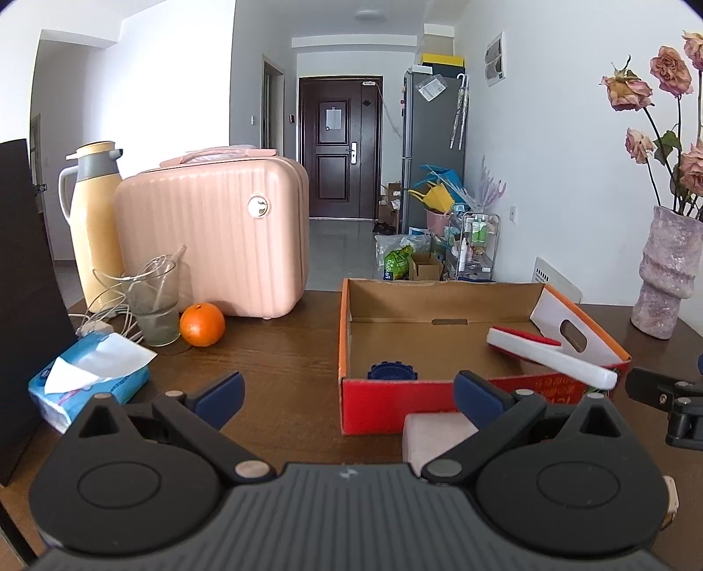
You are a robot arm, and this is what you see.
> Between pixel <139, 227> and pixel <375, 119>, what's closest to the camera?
Pixel <139, 227>
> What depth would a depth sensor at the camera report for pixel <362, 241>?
3.70 m
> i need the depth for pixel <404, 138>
2.68 m
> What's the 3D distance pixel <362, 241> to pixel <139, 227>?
3.36 m
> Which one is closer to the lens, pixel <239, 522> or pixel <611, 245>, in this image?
Pixel <239, 522>
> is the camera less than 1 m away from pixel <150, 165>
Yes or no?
No
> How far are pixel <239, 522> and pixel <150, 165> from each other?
3.16 m
